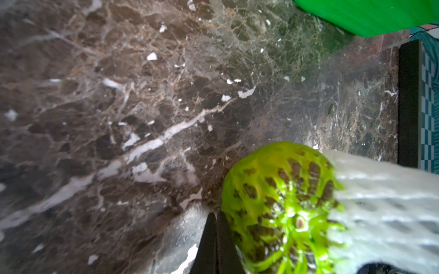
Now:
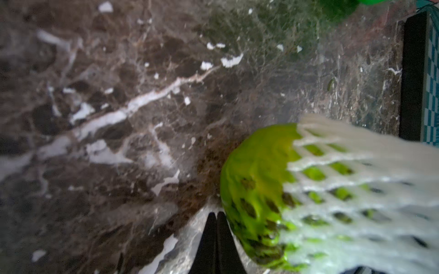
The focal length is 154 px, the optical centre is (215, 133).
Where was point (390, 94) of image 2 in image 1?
[387, 114]
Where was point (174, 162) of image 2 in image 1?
[198, 180]
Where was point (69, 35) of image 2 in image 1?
[125, 80]
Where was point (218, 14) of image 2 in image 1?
[235, 55]
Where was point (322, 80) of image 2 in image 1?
[323, 105]
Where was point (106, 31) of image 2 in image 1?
[151, 75]
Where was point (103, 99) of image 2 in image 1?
[147, 129]
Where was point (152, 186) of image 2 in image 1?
[180, 201]
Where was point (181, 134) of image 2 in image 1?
[204, 156]
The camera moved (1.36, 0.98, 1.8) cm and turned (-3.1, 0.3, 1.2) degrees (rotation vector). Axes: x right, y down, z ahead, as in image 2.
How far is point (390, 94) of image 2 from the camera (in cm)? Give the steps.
Same point in image 1: (387, 114)
Lens distortion: small
With the camera's turn undone = (387, 114) rotated by (3.1, -0.3, -1.2) degrees = (386, 102)
Parallax in y = 102 − 94 = 8 px, too small to triangulate
Estimated depth ≈ 28.8 cm
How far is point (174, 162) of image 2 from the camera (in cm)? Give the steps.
Same point in image 1: (198, 180)
Lens distortion: small
With the camera's turn undone = (198, 180) rotated by (3.1, -0.3, -1.2) degrees = (198, 171)
Parallax in x = 198 − 174 = 24 px
Pixels from centre = 198 − 215 = -17 px
Depth = (focal length × move right − pixels from centre × move ahead) ÷ parallax = (154 × 1.36 − (-17) × 1.8) ÷ 24 = (209.44 − (-30.6)) ÷ 24 = 240.04 ÷ 24 = 10.0 cm
